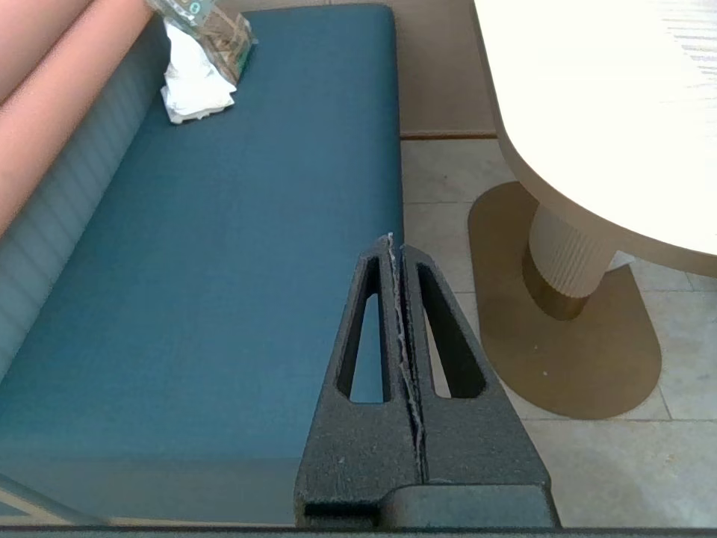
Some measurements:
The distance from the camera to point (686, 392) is 101.8 cm.
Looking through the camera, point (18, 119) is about 61.6 cm away.
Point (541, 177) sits 36.0 cm from the camera.
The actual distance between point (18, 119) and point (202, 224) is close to 27.2 cm.
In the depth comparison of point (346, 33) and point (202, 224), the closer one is point (202, 224).
